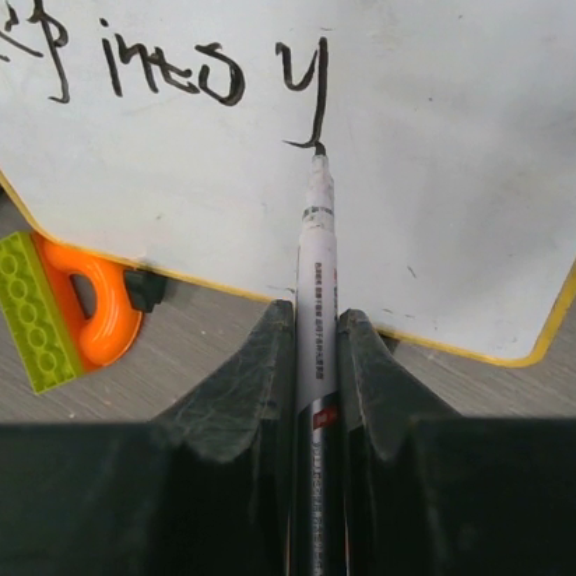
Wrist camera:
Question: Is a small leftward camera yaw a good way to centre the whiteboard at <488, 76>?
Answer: no

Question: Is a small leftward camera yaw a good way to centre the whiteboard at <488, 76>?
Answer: no

